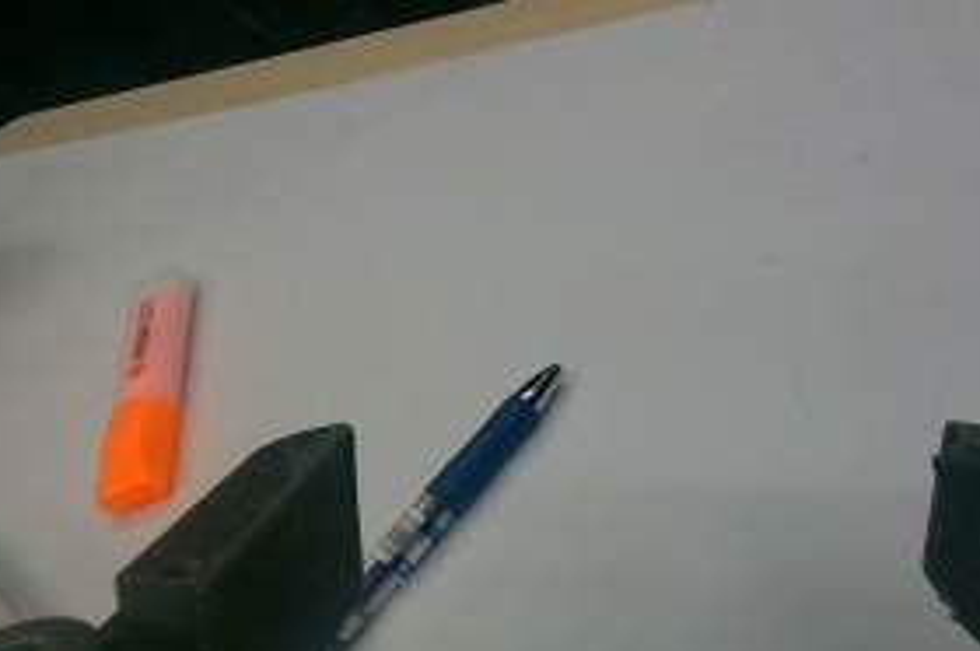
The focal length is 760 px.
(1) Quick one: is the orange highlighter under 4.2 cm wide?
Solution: yes
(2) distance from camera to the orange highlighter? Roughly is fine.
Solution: 26 cm
